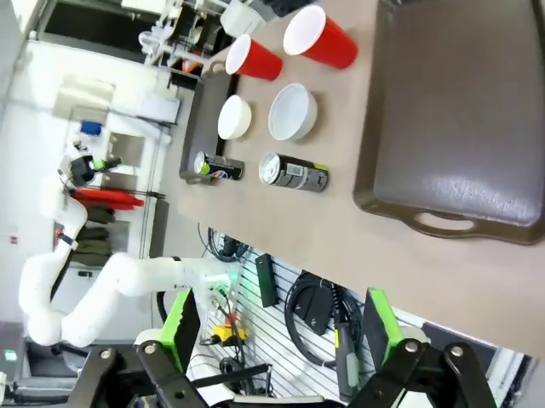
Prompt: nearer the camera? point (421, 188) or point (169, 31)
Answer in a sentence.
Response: Of the two, point (421, 188) and point (169, 31), the one nearest the camera is point (421, 188).

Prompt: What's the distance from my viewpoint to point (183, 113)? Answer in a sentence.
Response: From where the picture was taken, point (183, 113) is about 404.9 cm away.

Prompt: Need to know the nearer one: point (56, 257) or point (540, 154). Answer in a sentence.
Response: Between point (56, 257) and point (540, 154), the one that comes first in depth is point (540, 154).

